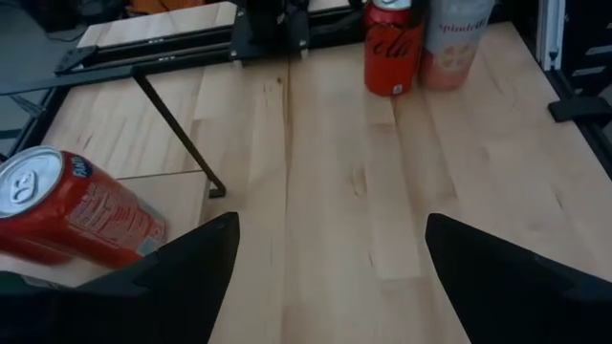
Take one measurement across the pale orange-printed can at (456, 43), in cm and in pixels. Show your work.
True size ~ 5.9 cm
Endpoints: (425, 37), (477, 47)
Size in pixels = sqrt((477 - 425)**2 + (47 - 37)**2) = 53 px
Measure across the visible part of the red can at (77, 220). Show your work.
True size ~ 6.5 cm
Endpoints: (68, 252), (93, 165)
Size in pixels = sqrt((93 - 68)**2 + (252 - 165)**2) = 91 px
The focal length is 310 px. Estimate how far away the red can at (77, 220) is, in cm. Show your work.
Distance from the camera = focal length * true size / size in pixels = 310 * 6.5 / 91 = 22.1 cm
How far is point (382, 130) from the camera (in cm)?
38.4
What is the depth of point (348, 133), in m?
0.389
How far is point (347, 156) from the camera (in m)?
0.371
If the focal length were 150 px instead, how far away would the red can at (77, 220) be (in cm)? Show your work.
Distance from the camera = focal length * true size / size in pixels = 150 * 6.5 / 91 = 10.7 cm
